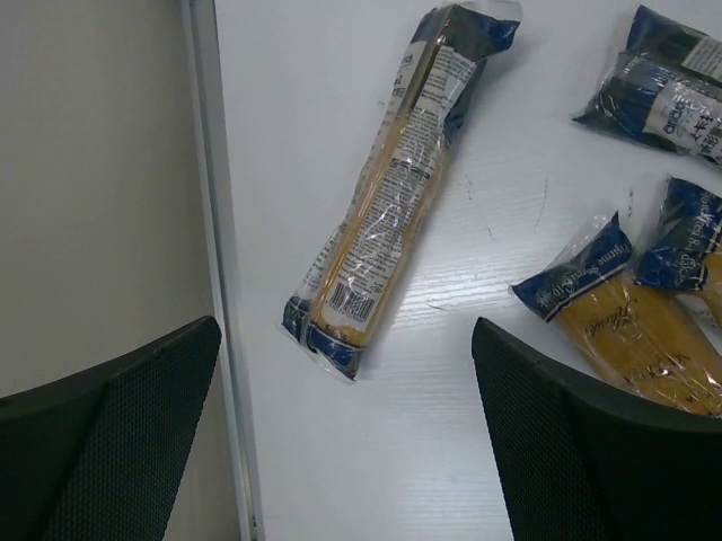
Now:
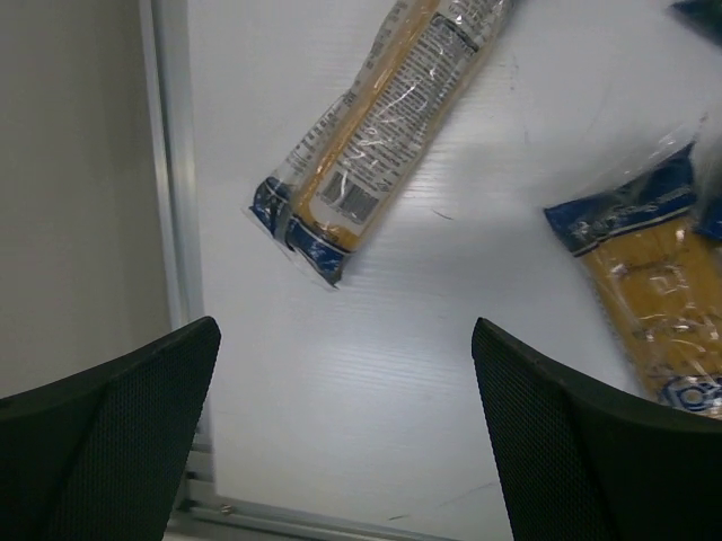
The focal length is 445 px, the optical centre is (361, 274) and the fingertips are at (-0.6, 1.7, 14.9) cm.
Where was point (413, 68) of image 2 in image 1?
[382, 198]
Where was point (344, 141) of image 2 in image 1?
[342, 258]
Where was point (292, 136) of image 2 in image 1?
[307, 262]
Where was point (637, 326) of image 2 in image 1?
[620, 377]
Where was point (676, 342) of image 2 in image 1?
[659, 389]
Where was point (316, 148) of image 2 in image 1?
[324, 268]
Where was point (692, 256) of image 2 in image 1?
[641, 305]
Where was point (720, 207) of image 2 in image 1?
[652, 259]
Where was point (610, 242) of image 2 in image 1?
[572, 305]
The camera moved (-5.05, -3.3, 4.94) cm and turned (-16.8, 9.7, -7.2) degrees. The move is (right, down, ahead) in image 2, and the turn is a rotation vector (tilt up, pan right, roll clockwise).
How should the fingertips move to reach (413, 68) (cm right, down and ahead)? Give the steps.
Same point in image 1: (382, 198)
Lens distortion: small
With the camera's turn undone = (382, 198) rotated by (16.8, -9.7, 7.2) degrees = (324, 50)
Shift in x = 324 - 413 = -89 px
Pixels from centre = 324 - 361 = -37 px
Depth = (focal length × move right - pixels from centre × move ahead) / shift = (445 × (-5.05) - (-37) × 4.94) / (-89) = (-2247.25 - (-182.78)) / (-89) = -2064.47 / (-89) = 23.2 cm
Right of the camera = (x - centre x) × depth / focal length = (413 - 361) × 23.2 / 445 = 2.7 cm
Down from the camera = (y - centre y) × depth / focal length = (68 - 274) × 23.2 / 445 = -10.7 cm
From the fingertips = (right, down, depth) - fingertips = (2.7, -10.7, 23.2) - (-0.6, 1.7, 14.9) = (3.3, -12.4, 8.3) cm
Would the fingertips close on that exact spot? no
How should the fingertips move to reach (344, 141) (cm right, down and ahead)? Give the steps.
Same point in image 1: (342, 258)
Lens distortion: small
With the camera's turn undone = (342, 258) rotated by (16.8, -9.7, 7.2) degrees = (273, 113)
Shift in x = 273 - 344 = -71 px
Pixels from centre = 273 - 361 = -88 px
Depth = (focal length × move right - pixels from centre × move ahead) / shift = (445 × (-5.05) - (-88) × 4.94) / (-71) = (-2247.25 - (-434.72)) / (-71) = -1812.53 / (-71) = 25.5 cm
Right of the camera = (x - centre x) × depth / focal length = (344 - 361) × 25.5 / 445 = -1.0 cm
Down from the camera = (y - centre y) × depth / focal length = (141 - 274) × 25.5 / 445 = -7.6 cm
From the fingertips = (right, down, depth) - fingertips = (-1.0, -7.6, 25.5) - (-0.6, 1.7, 14.9) = (-0.4, -9.3, 10.6) cm
Would the fingertips close on that exact spot? no
